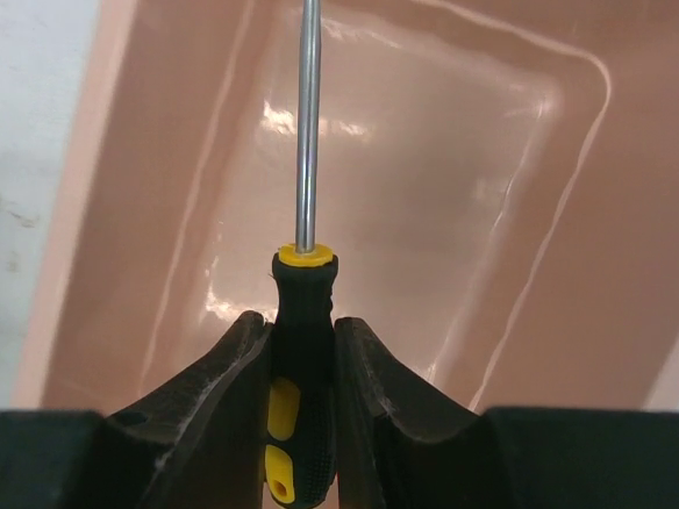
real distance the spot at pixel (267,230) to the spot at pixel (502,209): 14 centimetres.
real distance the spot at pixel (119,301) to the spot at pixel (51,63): 16 centimetres.
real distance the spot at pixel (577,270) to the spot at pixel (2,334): 34 centimetres.
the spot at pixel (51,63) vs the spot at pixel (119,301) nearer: The spot at pixel (119,301).
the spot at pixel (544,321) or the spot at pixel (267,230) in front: The spot at pixel (544,321).
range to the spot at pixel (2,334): 31 centimetres.
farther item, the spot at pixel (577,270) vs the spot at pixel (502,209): The spot at pixel (502,209).
